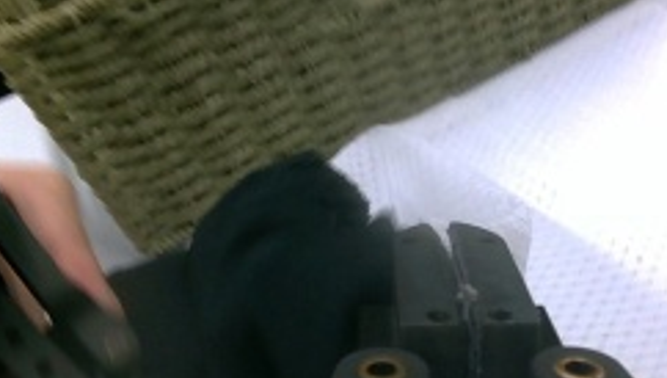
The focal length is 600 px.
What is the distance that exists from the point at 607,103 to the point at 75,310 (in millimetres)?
264

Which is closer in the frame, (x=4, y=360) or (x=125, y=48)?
(x=4, y=360)

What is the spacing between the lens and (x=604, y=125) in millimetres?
288

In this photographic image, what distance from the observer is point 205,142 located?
0.29 metres

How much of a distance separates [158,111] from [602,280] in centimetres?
20.4

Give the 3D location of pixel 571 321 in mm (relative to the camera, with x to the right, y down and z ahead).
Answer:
(90, 50, 215)

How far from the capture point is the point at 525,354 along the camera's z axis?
0.256 feet

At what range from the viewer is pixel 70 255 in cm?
15.8

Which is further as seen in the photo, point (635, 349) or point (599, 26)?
point (599, 26)

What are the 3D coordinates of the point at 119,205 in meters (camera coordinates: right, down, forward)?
(-0.099, 0.008, 0.292)

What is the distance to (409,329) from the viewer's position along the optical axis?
0.08m

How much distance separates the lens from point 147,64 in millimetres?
268

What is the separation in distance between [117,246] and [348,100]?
14.4 centimetres

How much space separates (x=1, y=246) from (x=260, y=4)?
17.1 centimetres

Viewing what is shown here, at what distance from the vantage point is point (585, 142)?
284 mm

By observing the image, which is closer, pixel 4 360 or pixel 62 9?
pixel 4 360

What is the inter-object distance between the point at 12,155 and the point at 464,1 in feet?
1.05

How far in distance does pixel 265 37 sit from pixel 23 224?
165mm

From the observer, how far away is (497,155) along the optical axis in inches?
11.58

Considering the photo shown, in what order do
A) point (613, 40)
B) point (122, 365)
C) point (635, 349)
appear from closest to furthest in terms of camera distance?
point (122, 365) → point (635, 349) → point (613, 40)

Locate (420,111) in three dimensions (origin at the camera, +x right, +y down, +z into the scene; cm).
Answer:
(4.9, -4.3, 33.7)

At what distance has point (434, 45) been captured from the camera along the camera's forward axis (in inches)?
12.67

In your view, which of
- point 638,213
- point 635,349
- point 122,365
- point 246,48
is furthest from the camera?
point 246,48
